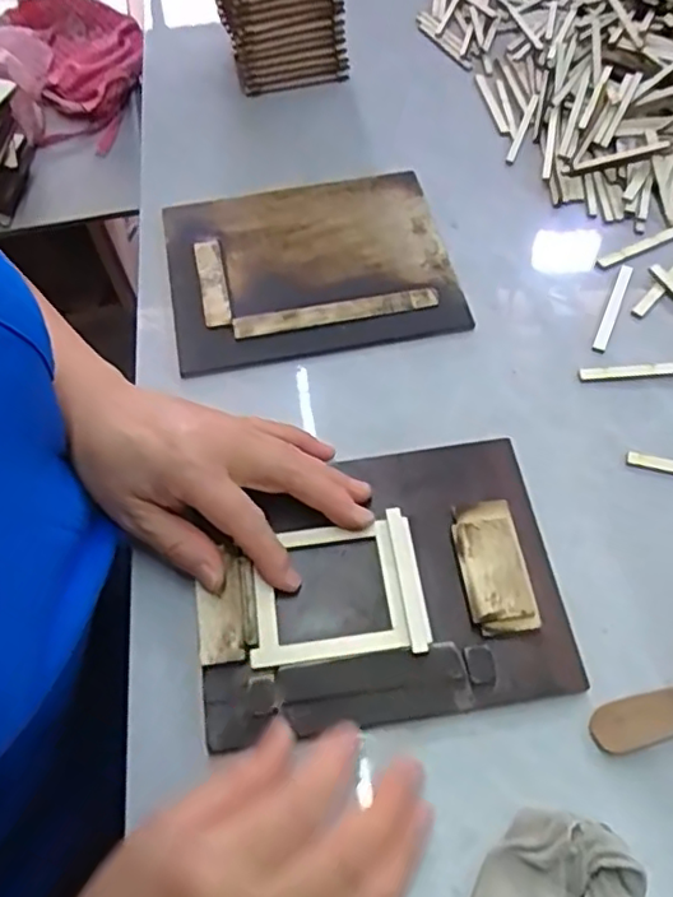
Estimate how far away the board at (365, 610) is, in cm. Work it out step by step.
Opposite edges: (202, 660), (562, 597)
Actual size ≈ 19.4 cm
Size in pixels = √((562 - 202)² + (660 - 597)²) = 365 px
Focal length ≈ 720 px
Depth = focal length × actual size / size in pixels = 720 × 19.4 / 365 = 38.3 cm
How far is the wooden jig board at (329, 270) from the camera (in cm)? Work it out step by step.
Opposite edges: (172, 299), (448, 256)
Actual size ≈ 19.7 cm
Size in pixels = √((448 - 172)² + (299 - 256)²) = 279 px
Depth = focal length × actual size / size in pixels = 720 × 19.7 / 279 = 50.8 cm
